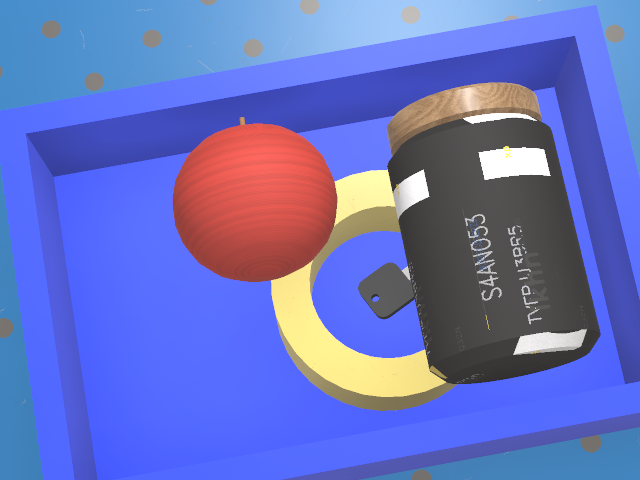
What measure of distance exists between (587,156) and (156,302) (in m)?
0.233

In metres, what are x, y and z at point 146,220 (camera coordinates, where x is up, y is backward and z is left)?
(0.010, -0.776, 0.091)

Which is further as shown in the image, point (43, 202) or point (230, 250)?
point (43, 202)

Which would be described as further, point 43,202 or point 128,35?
point 128,35

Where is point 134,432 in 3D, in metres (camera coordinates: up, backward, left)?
(-0.098, -0.748, 0.094)

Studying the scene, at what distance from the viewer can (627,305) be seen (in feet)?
2.345

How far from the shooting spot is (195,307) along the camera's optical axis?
2.506ft

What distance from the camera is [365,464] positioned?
2.211 feet

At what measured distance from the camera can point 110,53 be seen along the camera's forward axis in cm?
80.3

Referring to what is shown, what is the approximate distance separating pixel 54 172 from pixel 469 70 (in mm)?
224

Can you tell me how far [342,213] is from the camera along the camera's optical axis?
72.6 centimetres

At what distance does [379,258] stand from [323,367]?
0.086 metres

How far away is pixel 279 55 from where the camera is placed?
0.801m

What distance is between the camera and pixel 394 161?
2.216ft

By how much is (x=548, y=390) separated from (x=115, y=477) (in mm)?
224

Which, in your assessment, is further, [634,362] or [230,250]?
[634,362]

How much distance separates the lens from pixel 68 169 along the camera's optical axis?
775 mm
